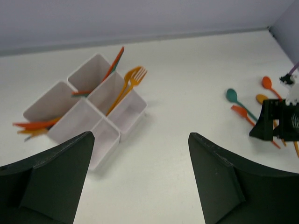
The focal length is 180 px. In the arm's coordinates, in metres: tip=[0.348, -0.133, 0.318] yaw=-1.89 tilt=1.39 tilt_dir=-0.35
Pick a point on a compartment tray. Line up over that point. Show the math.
Compartment tray: at (131, 112)
Where the gripper would land: (121, 184)
Offset right in the picture ~ 0.010 m
Offset up in the picture ~ 0.179 m
Picture right, in the arm's axes = (cos(yaw), sin(yaw)) = (cos(-1.89), sin(-1.89)) = (-0.314, -0.949)
Picture up, in the arm's axes = (-sin(yaw), cos(yaw)) = (0.949, -0.314)
Move = offset right * picture right + offset up * picture up = 0.010 * (-0.314, -0.949) + 0.179 * (0.949, -0.314) = (0.167, -0.066) m
Goal = tip + move = (0.348, -0.133) + (0.167, -0.066) = (0.515, -0.199) m
Length of the move = sqrt(0.167**2 + (-0.066)**2) = 0.180 m
Lined up already (within 0.02 m)? 0.180 >= 0.02, so no
